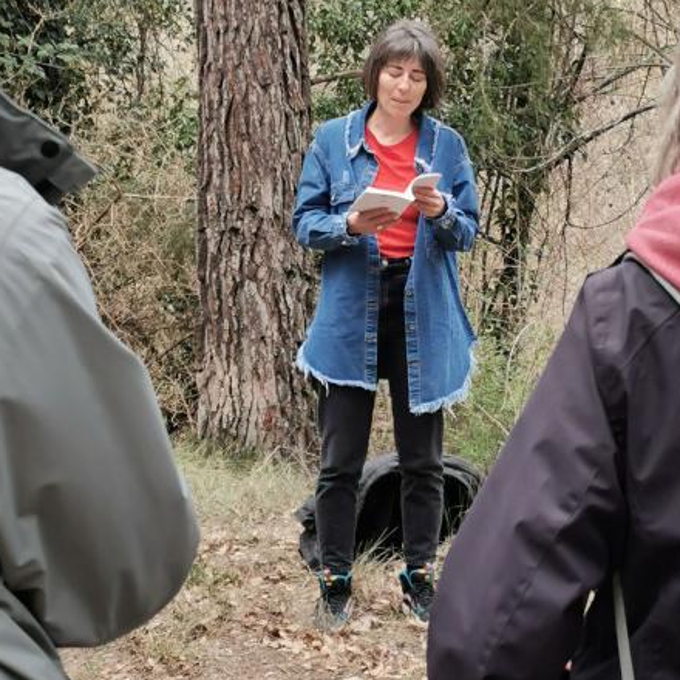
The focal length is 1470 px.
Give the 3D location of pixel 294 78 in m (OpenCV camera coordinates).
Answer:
(-0.27, -1.52, 8.48)

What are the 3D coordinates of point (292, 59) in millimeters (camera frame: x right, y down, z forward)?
(-273, -1620, 8433)

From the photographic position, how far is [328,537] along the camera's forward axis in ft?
19.3

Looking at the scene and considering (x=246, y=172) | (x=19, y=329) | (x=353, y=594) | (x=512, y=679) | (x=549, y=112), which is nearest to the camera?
(x=19, y=329)

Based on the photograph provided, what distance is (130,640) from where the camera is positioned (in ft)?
19.8

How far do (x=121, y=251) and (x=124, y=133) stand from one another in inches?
50.3

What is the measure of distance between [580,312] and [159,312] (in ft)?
31.4

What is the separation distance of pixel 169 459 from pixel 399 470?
4585mm

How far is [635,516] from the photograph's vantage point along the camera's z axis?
1.78 m

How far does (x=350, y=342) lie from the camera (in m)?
5.53

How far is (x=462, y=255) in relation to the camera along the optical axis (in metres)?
11.5

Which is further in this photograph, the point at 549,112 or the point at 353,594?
the point at 549,112

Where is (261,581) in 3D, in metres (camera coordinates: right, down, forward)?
(-0.34, 1.06, 6.55)

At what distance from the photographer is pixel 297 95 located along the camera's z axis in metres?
8.50

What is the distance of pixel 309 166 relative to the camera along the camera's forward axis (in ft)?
18.3

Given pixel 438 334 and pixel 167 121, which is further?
pixel 167 121

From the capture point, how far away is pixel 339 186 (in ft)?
18.1

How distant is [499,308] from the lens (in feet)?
35.0

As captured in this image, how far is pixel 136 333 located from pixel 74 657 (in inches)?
209

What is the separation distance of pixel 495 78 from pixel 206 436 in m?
4.46

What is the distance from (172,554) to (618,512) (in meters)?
0.54

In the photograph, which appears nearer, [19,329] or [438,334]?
[19,329]

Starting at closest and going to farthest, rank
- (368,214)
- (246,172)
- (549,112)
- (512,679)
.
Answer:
(512,679) < (368,214) < (246,172) < (549,112)
